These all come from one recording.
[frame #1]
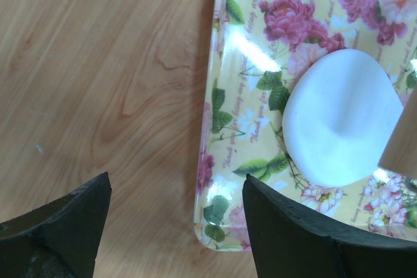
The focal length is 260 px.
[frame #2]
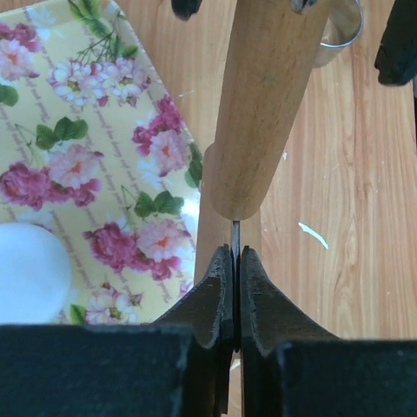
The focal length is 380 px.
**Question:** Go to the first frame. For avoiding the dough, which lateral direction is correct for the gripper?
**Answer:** left

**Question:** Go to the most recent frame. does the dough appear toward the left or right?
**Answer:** left

